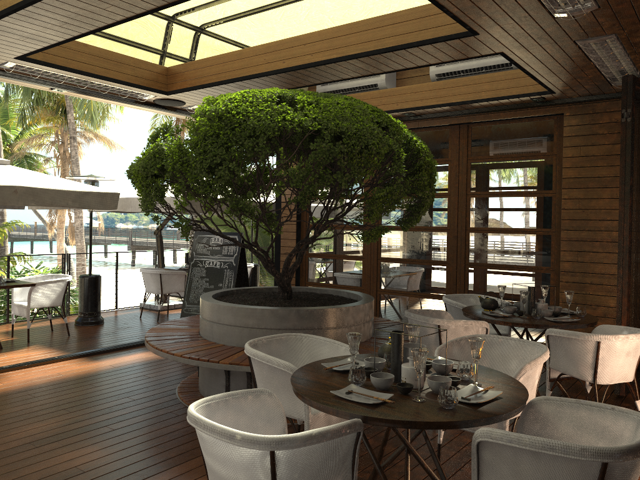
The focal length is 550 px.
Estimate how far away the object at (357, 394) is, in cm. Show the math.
Edges: (330, 391), (392, 402)
True span ≈ 28.2 cm
Apparent span = √((392 - 330)² + (402 - 391)²) = 63 px
Depth = focal length × true span / apparent span = 550 × 28.2 / 63 = 246.2 cm
